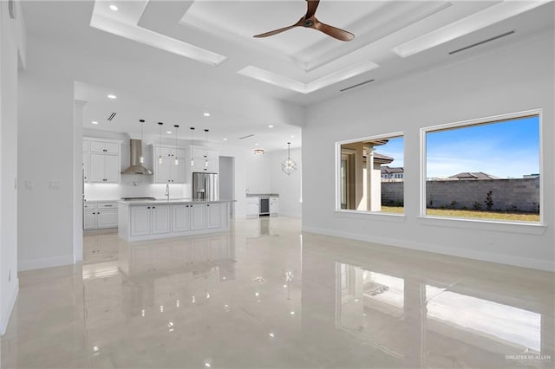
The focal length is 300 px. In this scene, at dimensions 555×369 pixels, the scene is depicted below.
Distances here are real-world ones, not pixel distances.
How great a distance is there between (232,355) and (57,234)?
3847 millimetres

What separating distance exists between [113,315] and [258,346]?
4.73ft

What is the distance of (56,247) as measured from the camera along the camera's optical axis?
4469 mm

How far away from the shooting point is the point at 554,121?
4.13 meters

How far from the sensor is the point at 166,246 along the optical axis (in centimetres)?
587

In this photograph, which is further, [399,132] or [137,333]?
[399,132]

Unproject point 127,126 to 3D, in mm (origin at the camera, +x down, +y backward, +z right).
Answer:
(-1572, -8094, -4040)

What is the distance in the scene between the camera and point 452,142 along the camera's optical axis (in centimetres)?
537

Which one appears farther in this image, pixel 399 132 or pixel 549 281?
pixel 399 132

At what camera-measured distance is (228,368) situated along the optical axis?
1.92 meters

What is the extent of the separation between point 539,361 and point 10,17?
5308 mm

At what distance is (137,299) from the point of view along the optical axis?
3.11 m

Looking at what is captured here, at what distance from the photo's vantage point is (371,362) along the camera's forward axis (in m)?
1.99

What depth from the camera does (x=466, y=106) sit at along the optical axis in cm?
500

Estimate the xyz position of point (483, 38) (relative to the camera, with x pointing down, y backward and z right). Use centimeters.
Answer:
(-212, -437, 299)

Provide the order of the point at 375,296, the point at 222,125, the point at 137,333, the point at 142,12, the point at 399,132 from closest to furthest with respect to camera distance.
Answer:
the point at 137,333 → the point at 375,296 → the point at 142,12 → the point at 399,132 → the point at 222,125

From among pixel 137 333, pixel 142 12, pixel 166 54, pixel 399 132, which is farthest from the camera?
pixel 399 132

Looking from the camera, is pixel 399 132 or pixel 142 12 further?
pixel 399 132

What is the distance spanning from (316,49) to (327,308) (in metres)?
4.31

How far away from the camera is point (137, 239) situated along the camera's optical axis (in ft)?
21.2

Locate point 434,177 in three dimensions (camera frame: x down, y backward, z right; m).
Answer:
(-0.14, -5.56, 2.90)

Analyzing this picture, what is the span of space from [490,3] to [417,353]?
4202 mm

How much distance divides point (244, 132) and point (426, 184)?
207 inches
